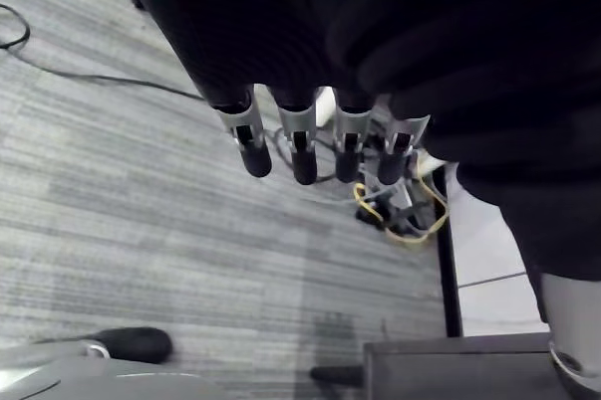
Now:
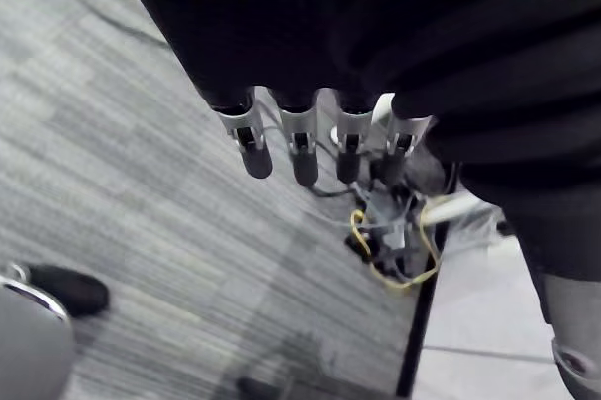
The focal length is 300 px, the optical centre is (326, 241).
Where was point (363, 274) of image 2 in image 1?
[382, 240]
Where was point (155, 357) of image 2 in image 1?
[231, 378]
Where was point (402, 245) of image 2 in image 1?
[409, 202]
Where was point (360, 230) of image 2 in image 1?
[367, 201]
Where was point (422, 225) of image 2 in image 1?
[420, 177]
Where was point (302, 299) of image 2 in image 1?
[337, 282]
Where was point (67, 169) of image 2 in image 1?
[84, 236]
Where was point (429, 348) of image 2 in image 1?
[463, 286]
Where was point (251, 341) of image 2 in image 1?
[308, 335]
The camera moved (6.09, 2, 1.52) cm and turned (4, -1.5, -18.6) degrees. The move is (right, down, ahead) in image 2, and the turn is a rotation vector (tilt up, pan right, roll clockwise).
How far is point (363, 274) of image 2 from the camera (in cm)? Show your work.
Match in image 1: (382, 240)
Lens distortion: small
Corrected for the turn = (382, 240) rotated by (-4, 1.5, 18.6) degrees = (384, 280)
Disparity in x = 384 − 363 = 21 px
Pixels from centre = 384 − 326 = 58 px
Depth = (focal length × move right − pixels from centre × move ahead) ÷ disparity = (300 × 6.09 − 58 × 1.52) ÷ 21 = (1827 − 88.16) ÷ 21 = 1738.84 ÷ 21 = 82.8 cm
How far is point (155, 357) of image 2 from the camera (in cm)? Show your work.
Match in image 1: (231, 378)
Lens distortion: small
Corrected for the turn = (231, 378) rotated by (-4, 1.5, 18.6) degrees = (194, 365)
Disparity in x = 194 − 155 = 39 px
Pixels from centre = 194 − 326 = -132 px
Depth = (focal length × move right − pixels from centre × move ahead) ÷ disparity = (300 × 6.09 − (-132) × 1.52) ÷ 39 = (1827 − (-200.64)) ÷ 39 = 2027.64 ÷ 39 = 52.0 cm
